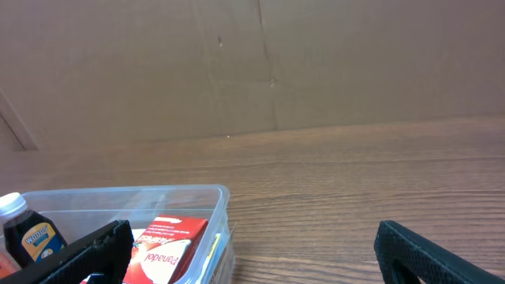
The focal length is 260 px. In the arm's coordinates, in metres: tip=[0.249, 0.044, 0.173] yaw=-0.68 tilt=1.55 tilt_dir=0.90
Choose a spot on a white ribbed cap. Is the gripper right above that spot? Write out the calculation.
White ribbed cap: at (13, 202)
Where the gripper would land: below the picture
Gap right in the picture: about -0.315 m
Gap up in the picture: about 0.177 m
Picture right, in the arm's axes = (cos(yaw), sin(yaw)) = (cos(-0.68), sin(-0.68)) = (0.778, -0.629)
Picture up, in the arm's axes = (-sin(yaw), cos(yaw)) = (0.629, 0.778)
Move = gap right * picture right + gap up * picture up = -0.315 * (0.778, -0.629) + 0.177 * (0.629, 0.778) = (-0.134, 0.336) m
New position = tip + move = (0.249, 0.044) + (-0.134, 0.336) = (0.115, 0.380) m
Length of the move = sqrt((-0.134)^2 + 0.336^2) = 0.362 m
Lined up (within 0.02 m)? 0.362 >= 0.02, so no
